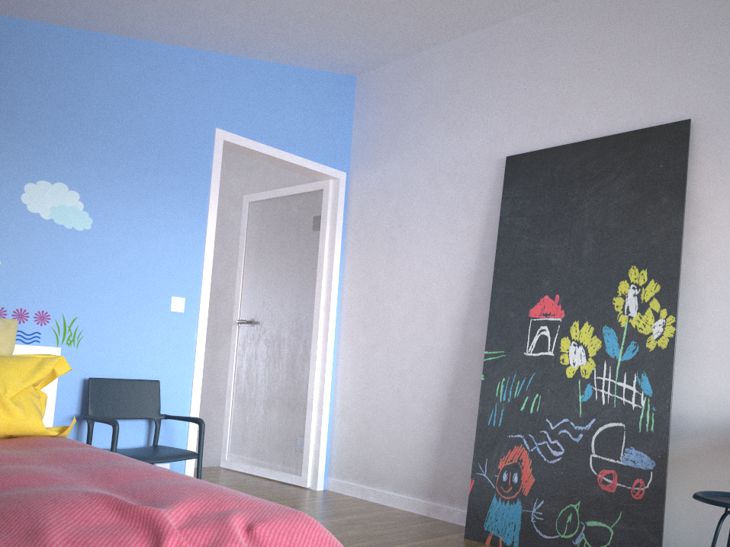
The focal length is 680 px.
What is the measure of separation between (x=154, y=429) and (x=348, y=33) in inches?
95.6

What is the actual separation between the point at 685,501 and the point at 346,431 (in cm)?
210

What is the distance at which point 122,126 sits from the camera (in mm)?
3536

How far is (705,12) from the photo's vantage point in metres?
3.11

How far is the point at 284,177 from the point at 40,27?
7.16ft

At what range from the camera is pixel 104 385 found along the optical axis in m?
3.31

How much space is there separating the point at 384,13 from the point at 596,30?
1.08 m

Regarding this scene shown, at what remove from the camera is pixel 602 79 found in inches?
135

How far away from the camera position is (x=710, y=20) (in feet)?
10.2

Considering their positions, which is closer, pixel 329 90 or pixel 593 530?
pixel 593 530

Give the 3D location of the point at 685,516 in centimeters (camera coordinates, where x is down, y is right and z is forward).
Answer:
(103, 136, 282)

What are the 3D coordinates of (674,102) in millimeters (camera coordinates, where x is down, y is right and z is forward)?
(-781, 1416, 3148)

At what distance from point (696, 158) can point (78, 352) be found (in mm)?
3026

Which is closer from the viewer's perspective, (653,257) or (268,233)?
(653,257)

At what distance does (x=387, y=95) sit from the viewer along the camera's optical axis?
14.8 feet

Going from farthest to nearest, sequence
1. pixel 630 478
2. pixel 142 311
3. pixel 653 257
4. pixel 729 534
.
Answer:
pixel 142 311, pixel 653 257, pixel 630 478, pixel 729 534

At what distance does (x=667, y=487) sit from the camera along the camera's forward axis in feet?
9.49

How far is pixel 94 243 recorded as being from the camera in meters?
3.39

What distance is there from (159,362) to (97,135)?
1210 mm

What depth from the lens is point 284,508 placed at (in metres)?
1.71

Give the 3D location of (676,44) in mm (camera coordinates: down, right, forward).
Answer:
(-1054, 1435, 3189)

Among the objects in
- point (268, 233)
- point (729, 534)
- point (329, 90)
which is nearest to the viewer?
point (729, 534)

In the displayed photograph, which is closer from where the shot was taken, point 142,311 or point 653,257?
point 653,257
